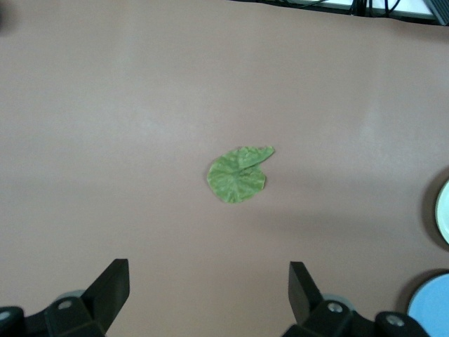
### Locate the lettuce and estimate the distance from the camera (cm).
238,176, 56.2cm

